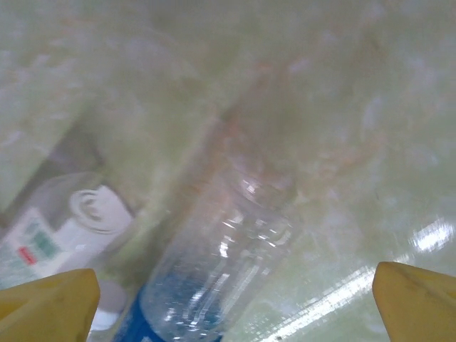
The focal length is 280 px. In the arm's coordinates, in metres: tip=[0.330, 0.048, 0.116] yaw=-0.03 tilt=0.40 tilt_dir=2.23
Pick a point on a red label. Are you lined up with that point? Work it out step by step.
Red label: at (24, 252)
Going straight down, the gripper lands at: (273, 204)
Gap right in the image ≈ -0.141 m
Gap up in the image ≈ -0.018 m
Image right, in the arm's axes = (cos(yaw), sin(yaw)) = (cos(-0.03), sin(-0.03)) = (1.000, -0.030)
Image up, in the arm's axes = (-sin(yaw), cos(yaw)) = (0.030, 1.000)
Move = gap right × image right + gap up × image up = -0.141 × (1.000, -0.030) + (-0.018) × (0.030, 1.000) = (-0.142, -0.014) m
New position = tip + move = (0.330, 0.048) + (-0.142, -0.014) = (0.188, 0.034) m
Length of the move = √((-0.142)² + (-0.014)²) = 0.143 m
Lined up (within 0.02 m)? 0.143 ≥ 0.02, so no
